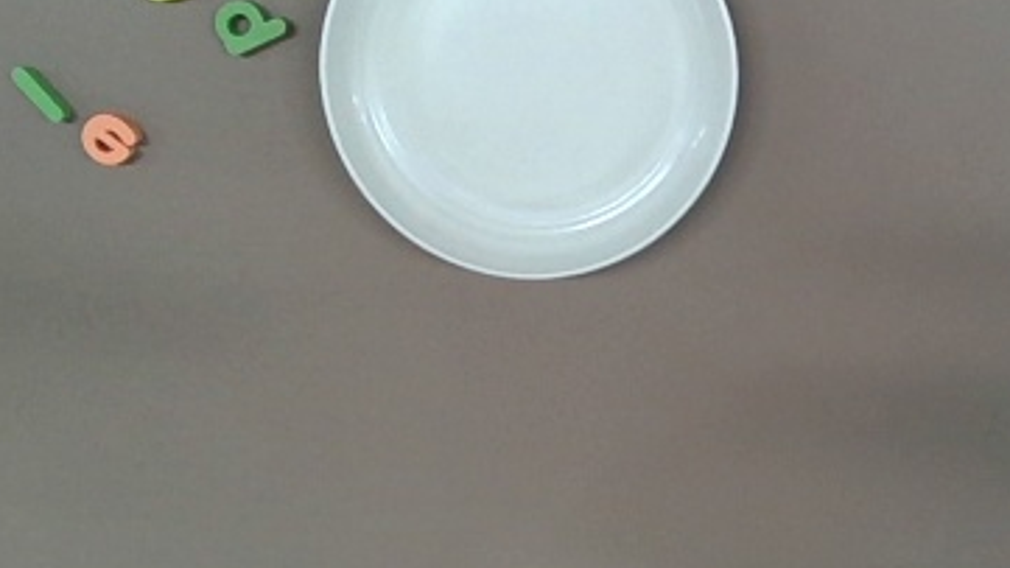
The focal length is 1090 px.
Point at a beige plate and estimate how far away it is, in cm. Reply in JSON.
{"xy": [527, 68], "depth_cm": 53.4}
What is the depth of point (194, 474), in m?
0.59
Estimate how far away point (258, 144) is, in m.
0.55
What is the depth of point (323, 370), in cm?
57.5
